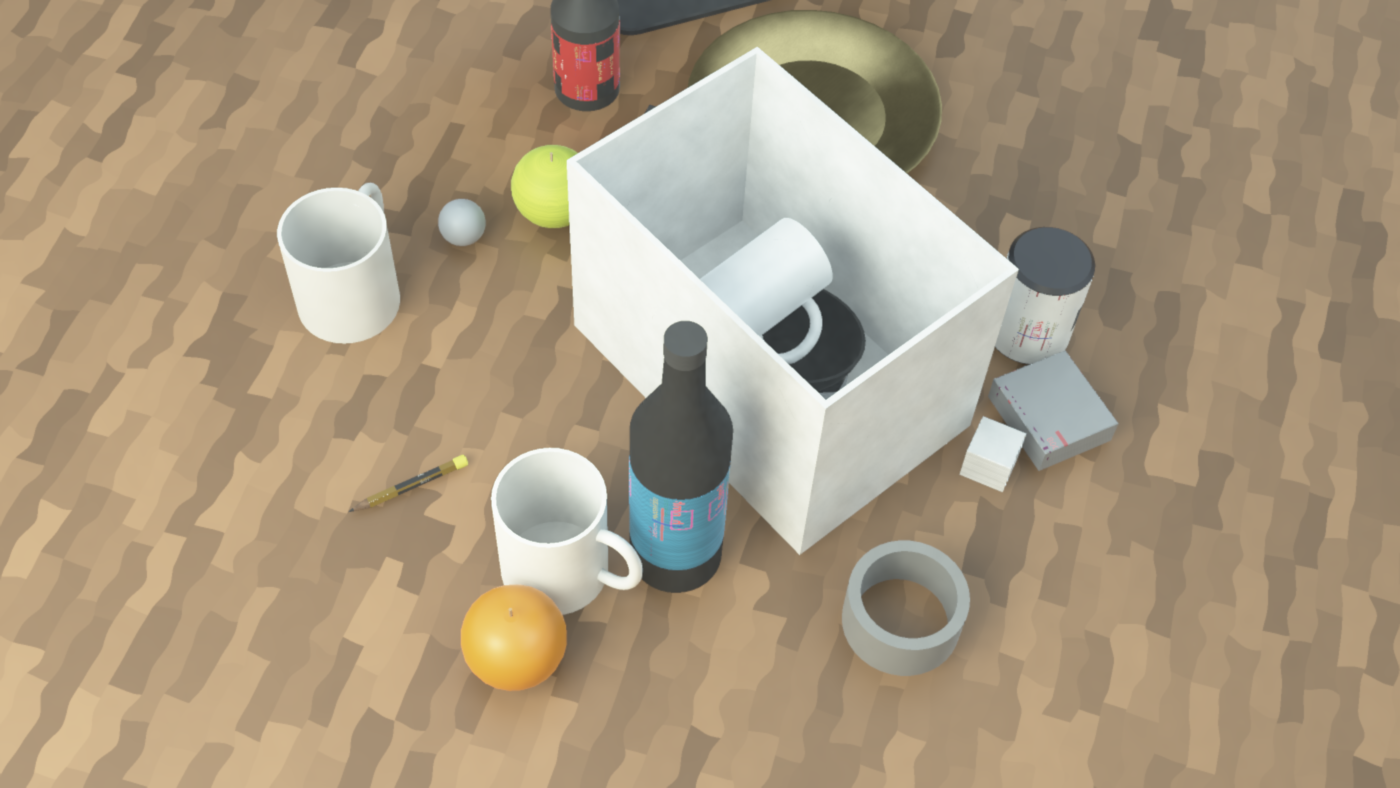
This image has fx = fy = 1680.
Query: What's the range from the camera to point (214, 408)? Roughly is fine. Say it as you would aloud.
Result: Five feet
Query: camera to the box located at (1053, 410) distance pls
Roughly is fine. Say it as you would aloud.
Result: Five feet
Query: Compared with the cube located at (992, 454), is point (919, 177) closer to the camera? Write 1 for yes and 0 for no.
Result: 0
Query: Of point (866, 125) and point (38, 472), which is a longer way from the camera?
Result: Point (866, 125)
Query: Quick one: point (583, 673) or point (895, 160), which is farther out from the camera?
Result: Point (895, 160)
Query: Could you work out the distance between point (38, 472) and the can located at (1044, 293)? Roughly is fine. Say it as you would aloud.
Result: Three feet
Query: Check: the can located at (1044, 293) nearer than 7 feet to camera? Write 1 for yes and 0 for no.
Result: 1
Query: How distant is the ball located at (461, 222) from the box located at (1053, 410)? Roughly is fine. Say it as you would aloud.
Result: Two feet
